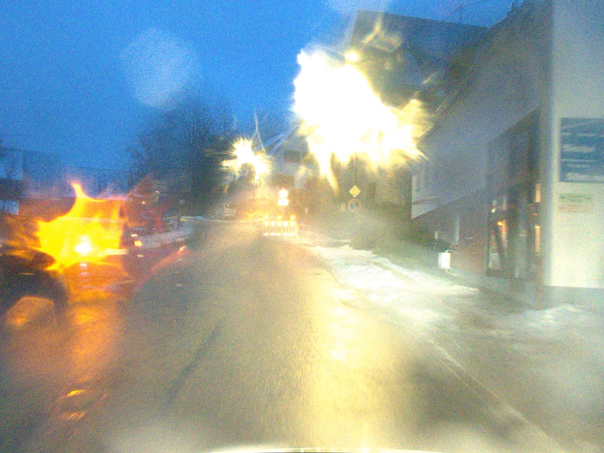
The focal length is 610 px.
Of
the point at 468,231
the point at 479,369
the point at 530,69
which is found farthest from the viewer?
the point at 468,231

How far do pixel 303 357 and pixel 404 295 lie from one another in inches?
195

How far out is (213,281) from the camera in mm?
15244

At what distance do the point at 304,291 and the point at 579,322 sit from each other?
5.78 metres

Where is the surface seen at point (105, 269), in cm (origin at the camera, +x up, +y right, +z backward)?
(-78, -379, -1173)

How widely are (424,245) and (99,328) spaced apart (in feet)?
45.4

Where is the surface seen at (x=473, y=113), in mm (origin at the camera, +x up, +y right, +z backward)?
(2859, 4546, -16121)

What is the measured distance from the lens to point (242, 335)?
817cm

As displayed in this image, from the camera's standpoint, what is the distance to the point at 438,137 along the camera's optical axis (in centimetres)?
2126

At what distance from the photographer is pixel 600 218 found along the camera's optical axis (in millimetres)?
10142

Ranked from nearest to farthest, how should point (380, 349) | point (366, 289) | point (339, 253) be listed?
point (380, 349), point (366, 289), point (339, 253)

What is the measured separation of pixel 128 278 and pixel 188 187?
27.2 meters

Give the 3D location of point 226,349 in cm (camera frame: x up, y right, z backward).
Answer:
(-141, -91, -732)

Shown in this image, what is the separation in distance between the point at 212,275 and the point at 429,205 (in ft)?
31.6

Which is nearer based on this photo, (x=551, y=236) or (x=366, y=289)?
(x=551, y=236)

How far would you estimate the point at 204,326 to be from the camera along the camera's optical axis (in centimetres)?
875

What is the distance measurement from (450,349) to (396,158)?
26.3 m

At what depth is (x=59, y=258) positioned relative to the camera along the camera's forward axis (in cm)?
1176

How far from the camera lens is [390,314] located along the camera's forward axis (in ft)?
32.4

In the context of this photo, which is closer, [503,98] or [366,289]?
[503,98]

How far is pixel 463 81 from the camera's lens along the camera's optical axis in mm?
14659

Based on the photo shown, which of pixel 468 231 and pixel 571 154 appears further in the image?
pixel 468 231

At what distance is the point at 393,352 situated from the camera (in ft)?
23.9
